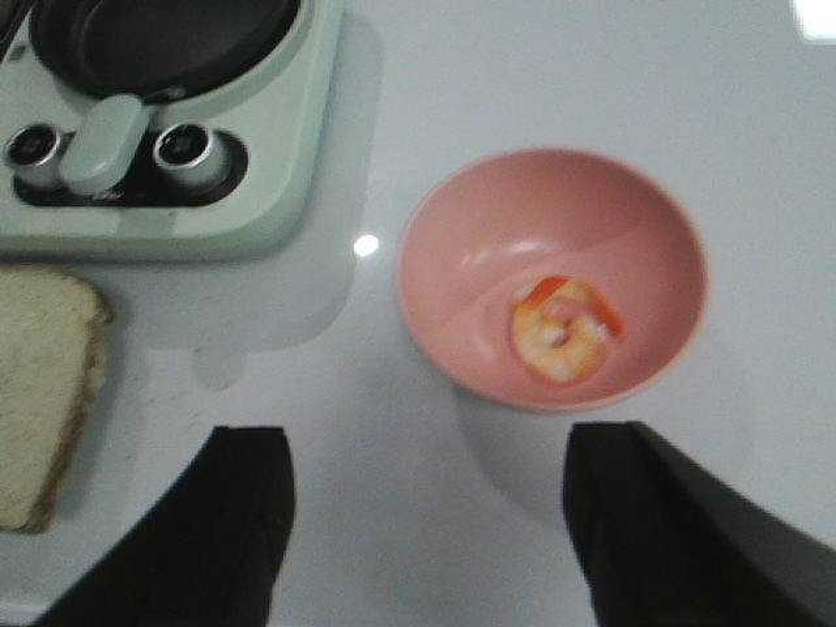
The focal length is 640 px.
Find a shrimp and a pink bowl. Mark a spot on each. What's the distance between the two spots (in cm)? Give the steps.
Shrimp: at (564, 325), depth ≈ 31.4 cm
Pink bowl: at (520, 216), depth ≈ 32.9 cm
Offset across the image ≈ 5.9 cm
Depth offset = 32.9 − 31.4 = 1.5 cm
Straight-line distance = √(offset across the image² + depth offset²) = √(5.9² + 1.5²) = 6.1 cm
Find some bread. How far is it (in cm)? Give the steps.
Location: (54, 314)
Opposite edges: (56, 271), (56, 495)
Apparent span = 495 − 271 = 224 px
True span ≈ 11.9 cm
Depth = focal length × true span ÷ apparent span = 640 × 11.9 ÷ 224 = 34.0 cm
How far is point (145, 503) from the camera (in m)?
0.33
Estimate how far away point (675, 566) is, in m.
0.08
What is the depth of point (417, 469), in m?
0.31
